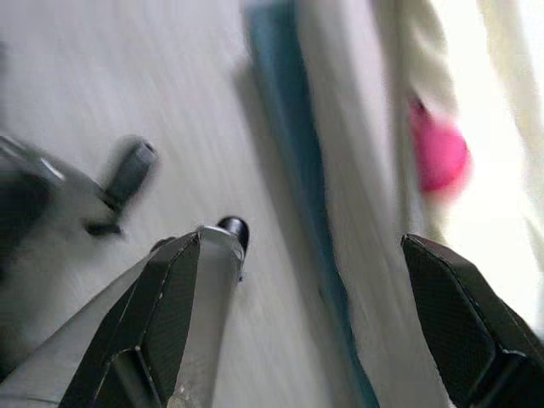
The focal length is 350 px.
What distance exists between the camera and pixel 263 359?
67.8 cm

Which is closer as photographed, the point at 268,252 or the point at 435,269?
the point at 435,269

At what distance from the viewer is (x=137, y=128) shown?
59.9cm

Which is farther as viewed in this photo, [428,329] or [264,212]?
[264,212]

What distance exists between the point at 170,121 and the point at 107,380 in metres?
0.59

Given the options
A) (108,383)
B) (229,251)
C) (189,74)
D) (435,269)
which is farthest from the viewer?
(189,74)

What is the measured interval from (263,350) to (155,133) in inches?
18.06

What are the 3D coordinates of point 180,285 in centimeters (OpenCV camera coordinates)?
(-2.4, 2.2, 9.1)

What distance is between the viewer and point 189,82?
1.970 feet

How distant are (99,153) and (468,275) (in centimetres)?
60.6

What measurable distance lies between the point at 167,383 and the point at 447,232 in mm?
174

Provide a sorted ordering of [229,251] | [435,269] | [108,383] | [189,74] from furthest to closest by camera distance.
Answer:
[189,74]
[229,251]
[435,269]
[108,383]

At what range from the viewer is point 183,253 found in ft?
0.31

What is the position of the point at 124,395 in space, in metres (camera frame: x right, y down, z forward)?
(-0.029, 0.039, 0.069)

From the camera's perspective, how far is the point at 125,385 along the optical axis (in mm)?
68

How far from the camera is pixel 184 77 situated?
0.60 metres

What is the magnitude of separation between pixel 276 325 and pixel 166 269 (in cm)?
63.0

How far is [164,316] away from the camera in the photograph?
0.08 meters

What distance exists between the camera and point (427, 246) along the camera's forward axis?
10.1cm

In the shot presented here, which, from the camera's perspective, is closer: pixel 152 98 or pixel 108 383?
pixel 108 383

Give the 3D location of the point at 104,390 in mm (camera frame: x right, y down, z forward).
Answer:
(-31, 35, 64)

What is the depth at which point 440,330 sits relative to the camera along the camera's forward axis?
0.294 ft
